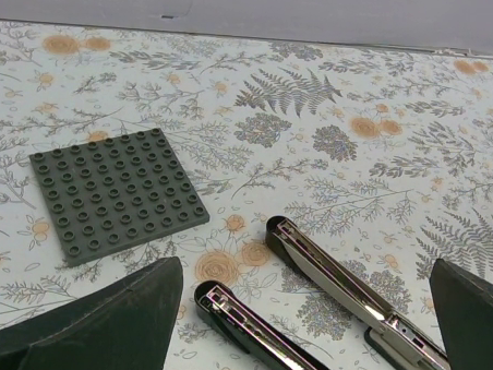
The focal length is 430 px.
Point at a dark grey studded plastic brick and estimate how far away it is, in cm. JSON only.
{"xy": [117, 192], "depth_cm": 40.0}
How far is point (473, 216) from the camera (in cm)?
52.0
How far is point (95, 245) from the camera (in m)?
0.365
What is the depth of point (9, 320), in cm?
32.1
